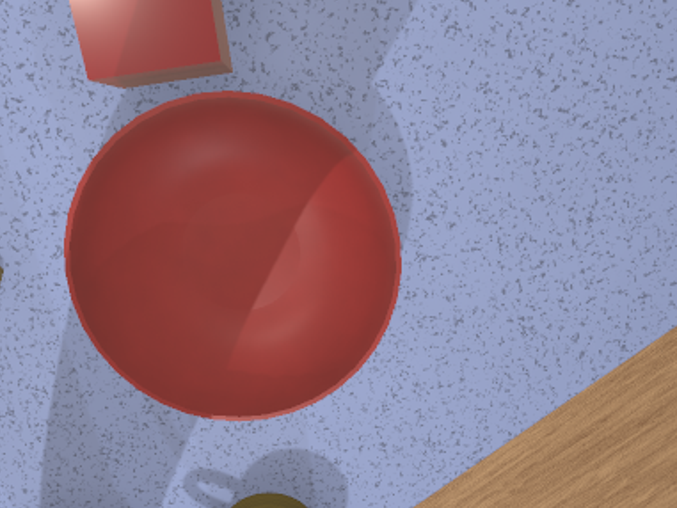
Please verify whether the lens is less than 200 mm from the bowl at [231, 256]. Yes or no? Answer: no
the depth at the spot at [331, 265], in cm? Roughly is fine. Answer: I'd say 37 cm.
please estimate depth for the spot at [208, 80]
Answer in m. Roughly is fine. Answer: The depth is 0.35 m.
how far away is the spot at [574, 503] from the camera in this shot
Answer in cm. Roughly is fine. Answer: About 137 cm from the camera.
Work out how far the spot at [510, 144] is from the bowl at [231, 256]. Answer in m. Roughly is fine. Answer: About 0.18 m apart.
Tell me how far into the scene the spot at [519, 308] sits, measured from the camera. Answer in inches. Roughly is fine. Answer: Estimated at 15 in.
